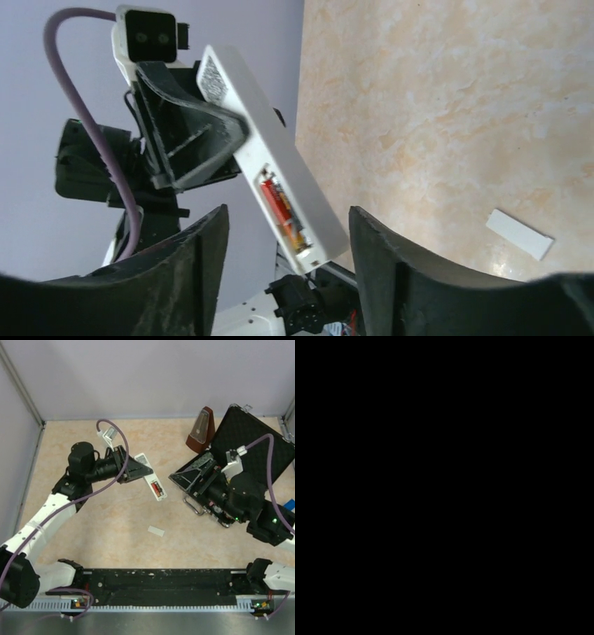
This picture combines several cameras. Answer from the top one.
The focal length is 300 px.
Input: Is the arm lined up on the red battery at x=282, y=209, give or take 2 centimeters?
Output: yes
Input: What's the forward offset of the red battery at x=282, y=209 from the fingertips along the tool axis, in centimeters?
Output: 0.8 centimeters
